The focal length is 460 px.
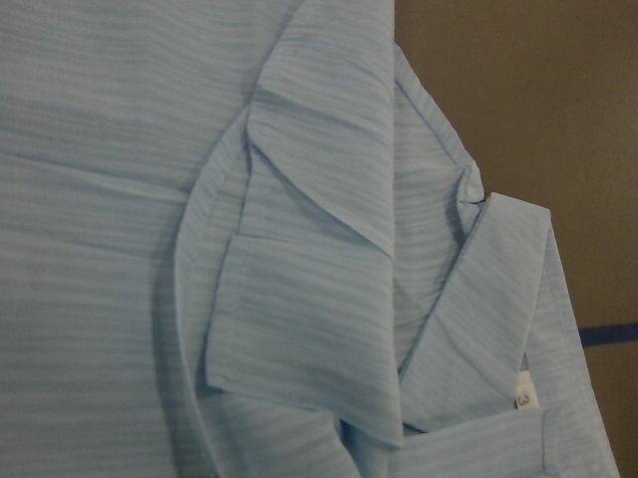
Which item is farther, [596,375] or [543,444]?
[596,375]

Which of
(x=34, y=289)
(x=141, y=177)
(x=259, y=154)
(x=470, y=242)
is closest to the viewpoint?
(x=34, y=289)

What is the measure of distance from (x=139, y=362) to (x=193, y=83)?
108mm

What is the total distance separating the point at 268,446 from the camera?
0.15 metres

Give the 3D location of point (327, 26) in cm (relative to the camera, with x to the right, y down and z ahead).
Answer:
(0.3, -10.1, 22.0)

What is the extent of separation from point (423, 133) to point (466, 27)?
83mm

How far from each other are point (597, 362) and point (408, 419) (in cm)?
12.1

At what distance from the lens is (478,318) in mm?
210

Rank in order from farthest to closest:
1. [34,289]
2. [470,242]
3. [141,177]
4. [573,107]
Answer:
[573,107] > [470,242] > [141,177] > [34,289]

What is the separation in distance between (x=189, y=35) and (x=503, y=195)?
0.545 feet

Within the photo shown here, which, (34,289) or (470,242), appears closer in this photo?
(34,289)

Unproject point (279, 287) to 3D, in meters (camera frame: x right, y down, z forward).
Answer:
(-0.016, 0.019, 0.176)

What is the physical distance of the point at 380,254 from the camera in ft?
0.63

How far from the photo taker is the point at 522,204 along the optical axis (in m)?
0.24

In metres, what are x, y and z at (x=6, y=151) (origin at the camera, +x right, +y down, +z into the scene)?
(-0.102, -0.028, 0.150)

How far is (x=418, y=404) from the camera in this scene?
0.614 feet

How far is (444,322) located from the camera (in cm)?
20.2

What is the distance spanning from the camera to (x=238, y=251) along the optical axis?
172 millimetres

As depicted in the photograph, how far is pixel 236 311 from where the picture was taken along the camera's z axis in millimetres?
167

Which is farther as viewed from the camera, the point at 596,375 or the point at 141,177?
the point at 596,375

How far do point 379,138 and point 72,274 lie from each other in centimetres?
13.5

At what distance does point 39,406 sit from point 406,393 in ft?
0.42

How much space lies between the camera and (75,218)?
15.2cm
